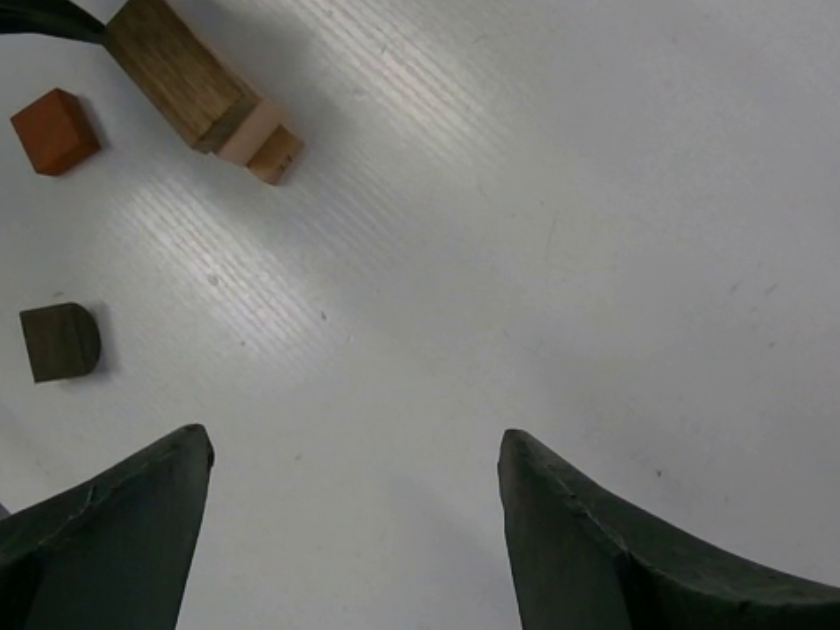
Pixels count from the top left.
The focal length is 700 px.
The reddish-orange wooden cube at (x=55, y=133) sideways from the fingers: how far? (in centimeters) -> 14.6 cm left.
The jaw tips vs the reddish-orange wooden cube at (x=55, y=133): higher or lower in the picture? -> Lower.
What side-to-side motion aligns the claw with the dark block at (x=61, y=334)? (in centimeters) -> 14.6 cm left.
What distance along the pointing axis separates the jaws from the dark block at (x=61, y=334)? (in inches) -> 5.4 in.
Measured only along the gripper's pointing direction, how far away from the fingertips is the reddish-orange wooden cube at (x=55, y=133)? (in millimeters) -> 203 mm.
